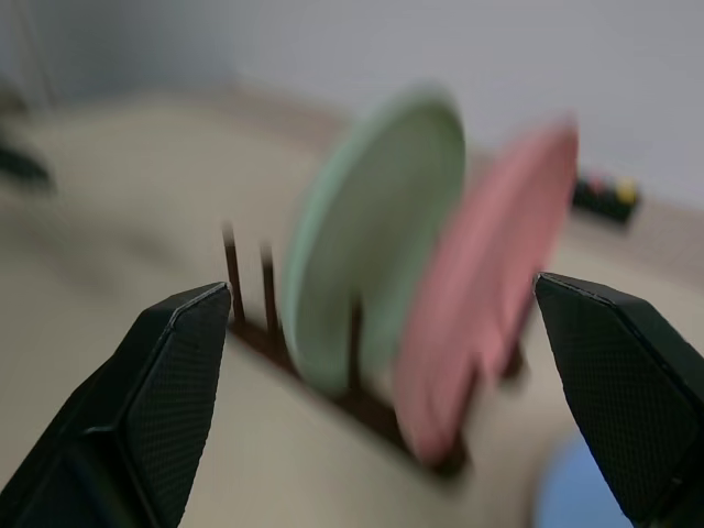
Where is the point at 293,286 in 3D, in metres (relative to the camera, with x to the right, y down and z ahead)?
(-0.024, 0.011, 0.199)

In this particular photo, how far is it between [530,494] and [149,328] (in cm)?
25.1

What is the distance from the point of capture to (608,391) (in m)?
0.074

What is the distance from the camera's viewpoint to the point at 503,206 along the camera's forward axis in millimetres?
153

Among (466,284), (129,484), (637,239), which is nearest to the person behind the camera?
(129,484)

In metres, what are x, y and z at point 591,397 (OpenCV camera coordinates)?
(0.046, 0.025, 0.080)

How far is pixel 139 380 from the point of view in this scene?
0.061 metres

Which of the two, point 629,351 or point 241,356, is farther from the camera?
point 241,356

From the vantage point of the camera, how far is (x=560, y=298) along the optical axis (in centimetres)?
9.1

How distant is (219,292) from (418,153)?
0.197 meters

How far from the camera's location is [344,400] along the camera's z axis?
285 mm

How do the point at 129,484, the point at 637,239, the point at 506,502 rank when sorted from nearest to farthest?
the point at 129,484 → the point at 506,502 → the point at 637,239

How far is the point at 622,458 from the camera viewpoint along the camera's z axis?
0.071 metres

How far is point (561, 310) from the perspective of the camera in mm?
90

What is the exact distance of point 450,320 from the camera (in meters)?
0.154

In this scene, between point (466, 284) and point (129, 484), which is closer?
point (129, 484)

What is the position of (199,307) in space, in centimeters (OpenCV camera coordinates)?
(-2.7, 0.8, 8.1)

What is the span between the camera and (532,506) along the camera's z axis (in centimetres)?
23.8

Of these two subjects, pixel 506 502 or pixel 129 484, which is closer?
pixel 129 484

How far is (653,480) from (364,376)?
0.789 ft

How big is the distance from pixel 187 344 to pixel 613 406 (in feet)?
0.243

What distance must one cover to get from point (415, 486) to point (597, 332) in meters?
0.206
